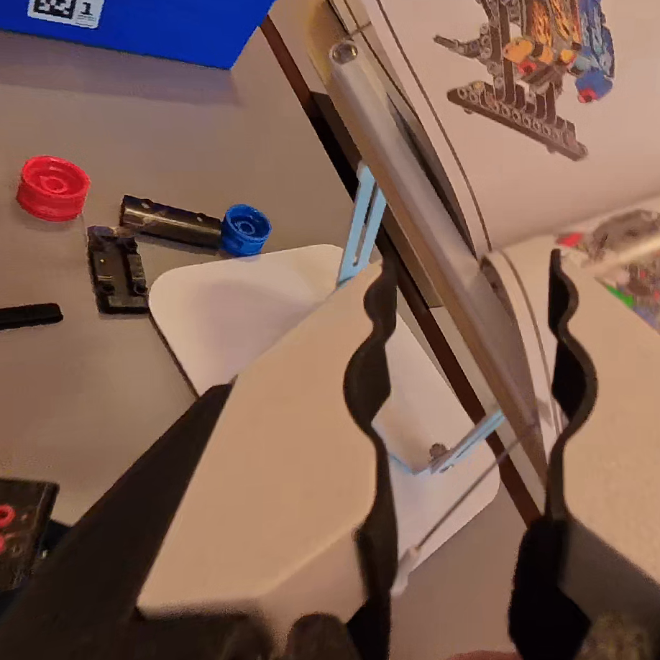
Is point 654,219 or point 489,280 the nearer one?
point 654,219
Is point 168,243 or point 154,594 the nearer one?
point 154,594
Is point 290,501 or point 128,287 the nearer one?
point 290,501
